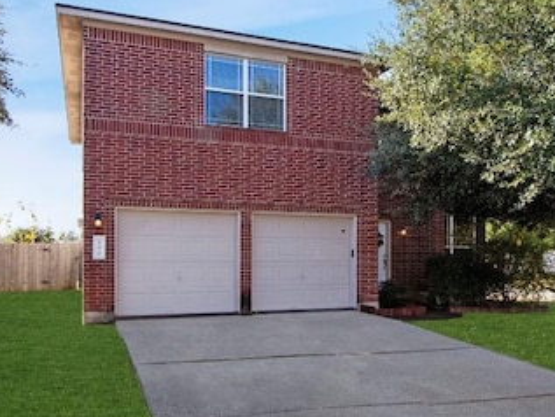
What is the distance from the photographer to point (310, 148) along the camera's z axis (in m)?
13.8

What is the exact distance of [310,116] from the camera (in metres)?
13.8

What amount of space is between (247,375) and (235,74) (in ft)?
22.8

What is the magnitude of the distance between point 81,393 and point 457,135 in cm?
616

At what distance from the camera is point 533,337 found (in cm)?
1145

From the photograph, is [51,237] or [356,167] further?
[51,237]

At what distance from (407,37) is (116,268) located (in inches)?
264

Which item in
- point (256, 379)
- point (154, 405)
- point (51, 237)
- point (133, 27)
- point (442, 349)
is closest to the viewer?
point (154, 405)

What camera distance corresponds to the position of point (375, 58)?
1212cm

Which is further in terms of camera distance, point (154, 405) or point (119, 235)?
point (119, 235)

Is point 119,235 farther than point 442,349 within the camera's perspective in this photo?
Yes

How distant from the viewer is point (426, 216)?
14.5 metres

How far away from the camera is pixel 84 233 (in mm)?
12256

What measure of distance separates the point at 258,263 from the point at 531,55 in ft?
24.1

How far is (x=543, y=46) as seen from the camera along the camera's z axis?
24.9 feet

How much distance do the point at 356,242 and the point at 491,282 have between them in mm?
3925

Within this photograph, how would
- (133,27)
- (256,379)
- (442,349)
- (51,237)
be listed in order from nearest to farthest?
(256,379) → (442,349) → (133,27) → (51,237)

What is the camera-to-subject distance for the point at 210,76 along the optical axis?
13.1 meters

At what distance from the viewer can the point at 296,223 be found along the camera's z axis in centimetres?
1387

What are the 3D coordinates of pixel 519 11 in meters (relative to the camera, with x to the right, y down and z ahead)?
(2.90, -2.37, 7.62)

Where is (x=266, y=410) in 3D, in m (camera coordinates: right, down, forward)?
(-0.09, 2.01, 6.75)

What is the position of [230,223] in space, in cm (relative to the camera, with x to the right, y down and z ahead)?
(-93, 28, 1328)

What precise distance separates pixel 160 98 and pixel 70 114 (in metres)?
8.17
